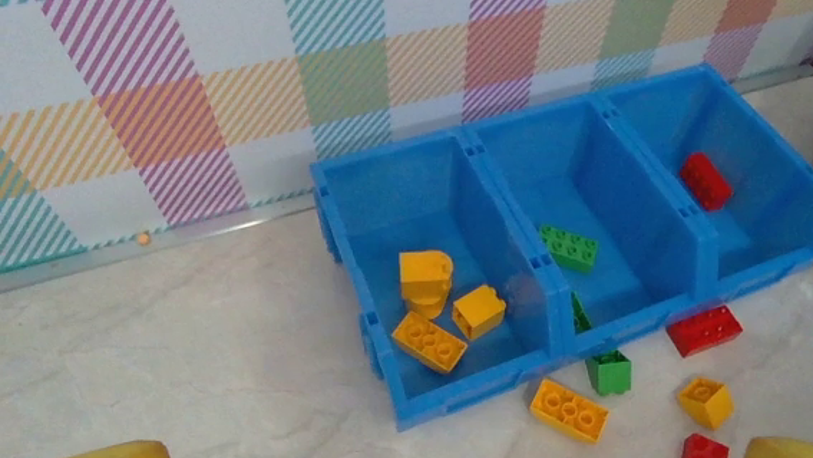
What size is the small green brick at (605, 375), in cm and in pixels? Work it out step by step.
Actual size ≈ 3.9 cm
Edge pixels: (590, 380), (631, 368)
Apparent size = √((631 − 590)² + (380 − 368)²) = 43 px
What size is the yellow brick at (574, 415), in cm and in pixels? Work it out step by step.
Actual size ≈ 6.5 cm
Edge pixels: (534, 395), (602, 429)
Apparent size = √((602 − 534)² + (429 − 395)²) = 76 px
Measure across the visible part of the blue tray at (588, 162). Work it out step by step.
Actual size ≈ 24.5 cm
Edge pixels: (538, 107), (624, 340)
Apparent size = √((624 − 538)² + (340 − 107)²) = 248 px
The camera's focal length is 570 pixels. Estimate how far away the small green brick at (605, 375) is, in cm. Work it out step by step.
Depth = focal length × actual size ÷ apparent size = 570 × 3.9 ÷ 43 = 51.7 cm
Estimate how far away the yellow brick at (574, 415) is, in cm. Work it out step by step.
Depth = focal length × actual size ÷ apparent size = 570 × 6.5 ÷ 76 = 48.8 cm
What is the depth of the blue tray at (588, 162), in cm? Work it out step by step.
Depth = focal length × actual size ÷ apparent size = 570 × 24.5 ÷ 248 = 56.3 cm
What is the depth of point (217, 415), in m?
0.497
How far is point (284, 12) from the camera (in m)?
0.483
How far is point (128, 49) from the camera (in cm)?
45.7
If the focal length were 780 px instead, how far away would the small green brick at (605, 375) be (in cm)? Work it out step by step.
Depth = focal length × actual size ÷ apparent size = 780 × 3.9 ÷ 43 = 70.7 cm
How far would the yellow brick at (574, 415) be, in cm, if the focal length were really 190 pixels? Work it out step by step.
Depth = focal length × actual size ÷ apparent size = 190 × 6.5 ÷ 76 = 16.2 cm
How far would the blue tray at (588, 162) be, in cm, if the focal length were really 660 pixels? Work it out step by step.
Depth = focal length × actual size ÷ apparent size = 660 × 24.5 ÷ 248 = 65.2 cm
